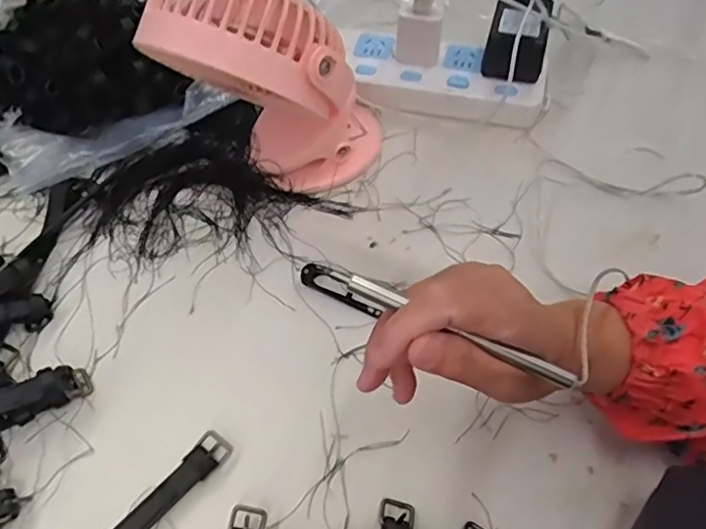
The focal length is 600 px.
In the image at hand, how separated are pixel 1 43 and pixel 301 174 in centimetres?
27.6

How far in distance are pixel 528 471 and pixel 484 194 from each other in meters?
0.209

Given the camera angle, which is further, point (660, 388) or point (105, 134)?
point (105, 134)

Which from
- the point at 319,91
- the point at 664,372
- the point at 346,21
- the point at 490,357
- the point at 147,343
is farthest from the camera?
the point at 346,21

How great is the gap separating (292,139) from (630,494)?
341 mm

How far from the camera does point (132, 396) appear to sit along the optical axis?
1.395ft

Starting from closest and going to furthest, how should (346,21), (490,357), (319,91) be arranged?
1. (490,357)
2. (319,91)
3. (346,21)

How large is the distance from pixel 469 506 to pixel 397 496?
1.78 inches

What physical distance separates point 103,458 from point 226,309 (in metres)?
0.131

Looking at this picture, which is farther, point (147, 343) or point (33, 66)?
point (33, 66)

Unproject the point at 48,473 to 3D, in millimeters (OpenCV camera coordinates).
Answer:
(-202, 139, 399)

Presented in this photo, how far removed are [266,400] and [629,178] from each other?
1.227 feet

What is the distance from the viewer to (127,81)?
51.8cm

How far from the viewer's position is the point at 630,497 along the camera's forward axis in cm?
37.4

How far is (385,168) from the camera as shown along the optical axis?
50.0cm

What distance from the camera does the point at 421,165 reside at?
0.511 m

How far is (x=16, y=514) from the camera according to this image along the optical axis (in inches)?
15.12

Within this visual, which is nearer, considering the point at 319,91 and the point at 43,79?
the point at 319,91

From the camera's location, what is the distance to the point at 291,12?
36.0 centimetres

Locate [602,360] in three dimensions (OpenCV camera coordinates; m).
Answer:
(0.141, 0.055, 0.339)

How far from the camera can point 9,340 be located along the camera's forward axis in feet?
1.445

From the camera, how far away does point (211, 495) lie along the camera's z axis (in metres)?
0.387

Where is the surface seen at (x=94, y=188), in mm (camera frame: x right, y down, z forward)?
(-210, -62, 488)
